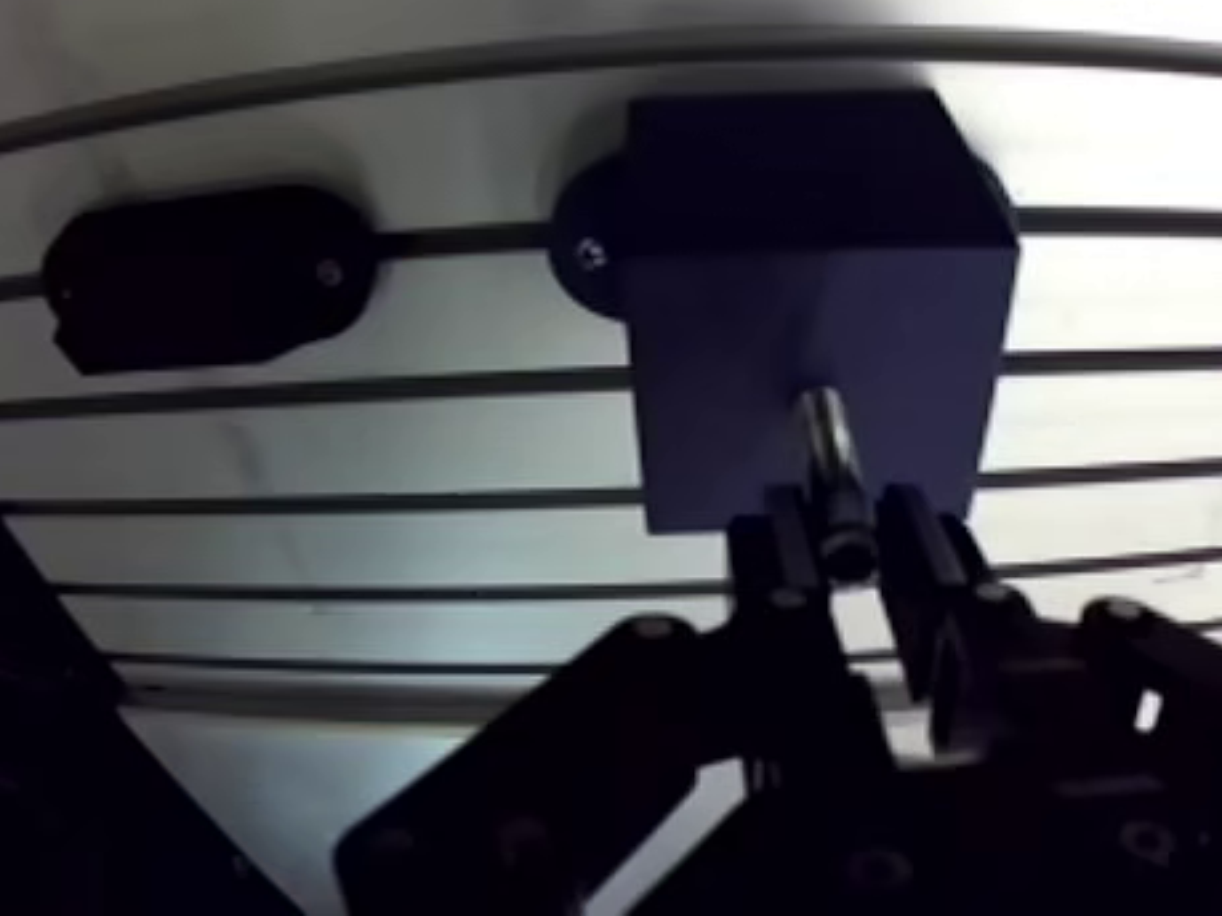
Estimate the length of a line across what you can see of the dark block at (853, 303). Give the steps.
Real size ≈ 7.5 cm
Edge pixels: (621, 317), (1012, 294)
Apparent size = √((1012 - 621)² + (317 - 294)²) = 392 px
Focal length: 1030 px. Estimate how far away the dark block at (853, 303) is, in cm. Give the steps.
Depth = focal length × real size / apparent size = 1030 × 7.5 / 392 = 19.7 cm
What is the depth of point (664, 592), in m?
0.364
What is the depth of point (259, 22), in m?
0.215
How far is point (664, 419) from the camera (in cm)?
20.8
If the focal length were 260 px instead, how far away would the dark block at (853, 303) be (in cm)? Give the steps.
Depth = focal length × real size / apparent size = 260 × 7.5 / 392 = 5.0 cm
